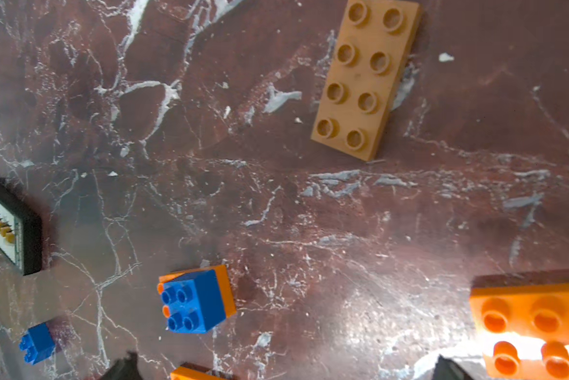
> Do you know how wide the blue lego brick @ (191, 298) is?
roughly 36 millimetres
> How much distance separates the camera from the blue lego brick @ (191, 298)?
Estimated at 202 millimetres.
